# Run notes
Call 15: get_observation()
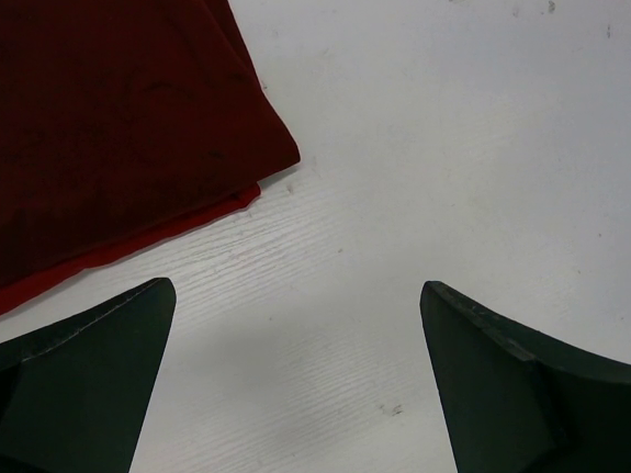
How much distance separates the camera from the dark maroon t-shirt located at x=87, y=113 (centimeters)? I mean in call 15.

approx. 28.2 cm

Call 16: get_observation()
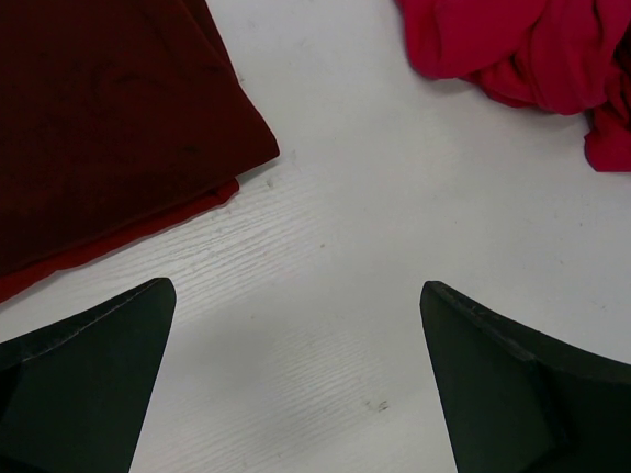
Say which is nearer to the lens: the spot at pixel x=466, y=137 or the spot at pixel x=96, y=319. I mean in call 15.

the spot at pixel x=96, y=319

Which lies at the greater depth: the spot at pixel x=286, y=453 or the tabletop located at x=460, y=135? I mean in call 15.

the tabletop located at x=460, y=135

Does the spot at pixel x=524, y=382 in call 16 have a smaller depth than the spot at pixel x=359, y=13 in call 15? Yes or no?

yes

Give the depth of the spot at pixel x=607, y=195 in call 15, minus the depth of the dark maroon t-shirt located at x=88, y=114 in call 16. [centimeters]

10.7 cm

